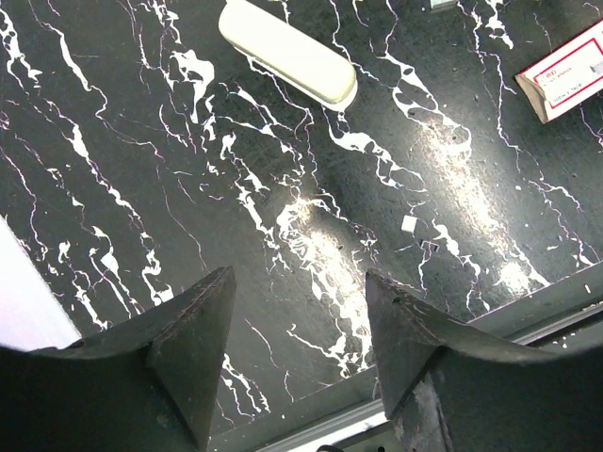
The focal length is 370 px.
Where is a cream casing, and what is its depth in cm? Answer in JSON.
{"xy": [287, 52], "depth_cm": 24.0}
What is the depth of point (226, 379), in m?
0.34
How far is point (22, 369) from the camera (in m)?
0.04
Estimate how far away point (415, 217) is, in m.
0.29
